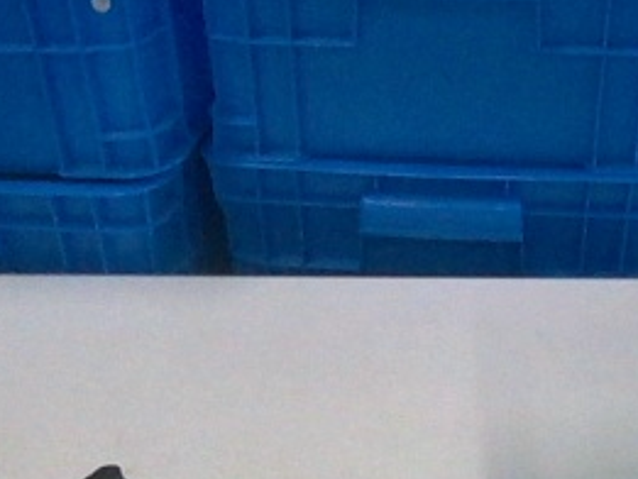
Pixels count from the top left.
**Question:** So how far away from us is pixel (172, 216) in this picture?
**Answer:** 25.5 in

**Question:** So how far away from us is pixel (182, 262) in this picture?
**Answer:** 26.4 in

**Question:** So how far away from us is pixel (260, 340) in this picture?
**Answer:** 22.1 in

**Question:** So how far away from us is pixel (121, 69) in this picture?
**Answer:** 23.2 in

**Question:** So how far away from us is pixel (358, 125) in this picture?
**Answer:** 24.5 in

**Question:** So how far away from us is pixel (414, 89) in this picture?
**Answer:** 23.8 in

